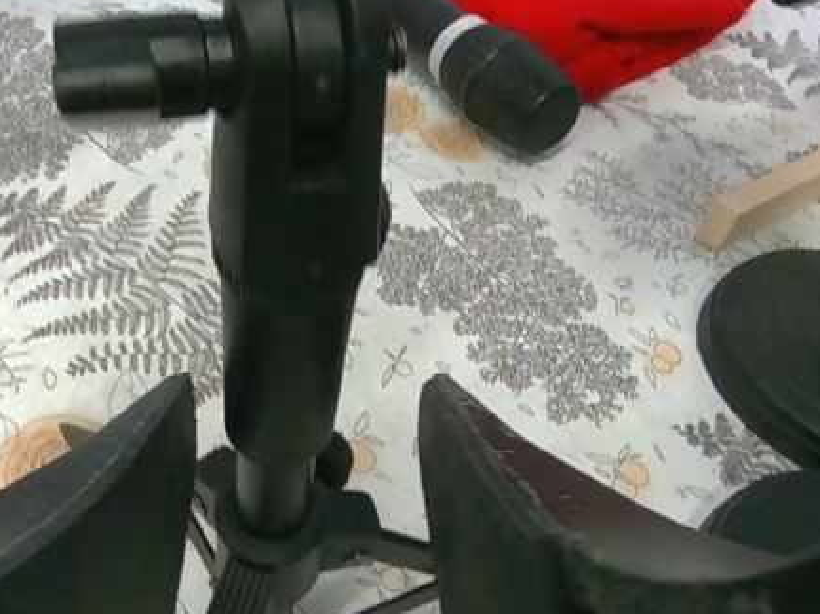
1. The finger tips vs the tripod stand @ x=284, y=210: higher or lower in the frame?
In the frame, the finger tips appear lower than the tripod stand @ x=284, y=210.
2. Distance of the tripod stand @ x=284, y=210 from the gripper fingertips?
Estimated at 63 millimetres.
